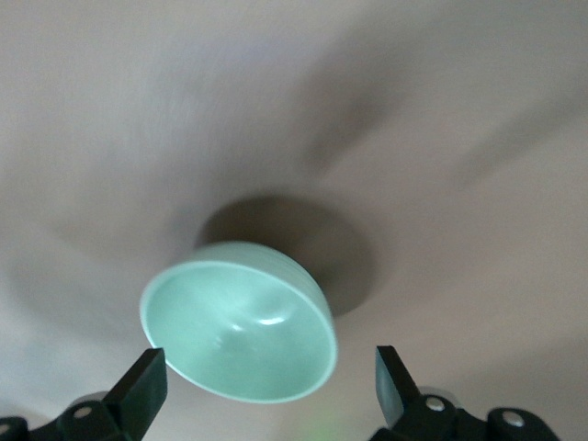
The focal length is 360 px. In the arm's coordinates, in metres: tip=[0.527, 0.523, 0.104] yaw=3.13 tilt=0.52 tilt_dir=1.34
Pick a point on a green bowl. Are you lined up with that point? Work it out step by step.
Green bowl: pixel (239, 322)
Where the gripper would land: (286, 279)
Gap right in the picture ~ -0.041 m
Gap up in the picture ~ -0.074 m
Picture right, in the arm's axes = (cos(yaw), sin(yaw)) = (cos(3.13), sin(3.13)) = (-1.000, 0.012)
Picture up, in the arm's axes = (-sin(yaw), cos(yaw)) = (-0.012, -1.000)
Move = gap right * picture right + gap up * picture up = -0.041 * (-1.000, 0.012) + (-0.074) * (-0.012, -1.000) = (0.042, 0.074) m
Goal = tip + move = (0.527, 0.523) + (0.042, 0.074) = (0.569, 0.597) m
Length of the move = sqrt(0.042**2 + 0.074**2) = 0.085 m
Lined up (within 0.02 m)? 0.085 >= 0.02, so no
